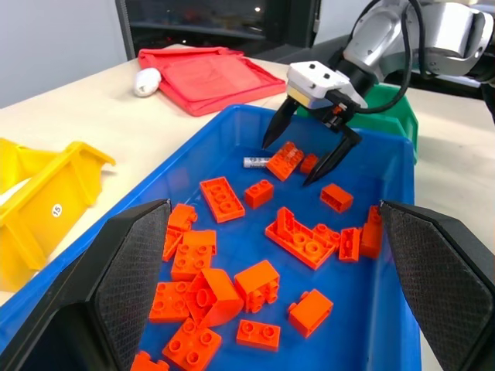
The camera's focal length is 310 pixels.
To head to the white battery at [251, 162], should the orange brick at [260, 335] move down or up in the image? up
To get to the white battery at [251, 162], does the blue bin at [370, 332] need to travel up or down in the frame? up
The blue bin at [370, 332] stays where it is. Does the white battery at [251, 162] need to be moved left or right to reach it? right
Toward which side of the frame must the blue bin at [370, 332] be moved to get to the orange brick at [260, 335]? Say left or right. left
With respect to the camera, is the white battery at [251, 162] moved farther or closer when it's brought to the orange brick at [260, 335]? closer
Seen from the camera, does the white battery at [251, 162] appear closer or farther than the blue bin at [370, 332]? farther
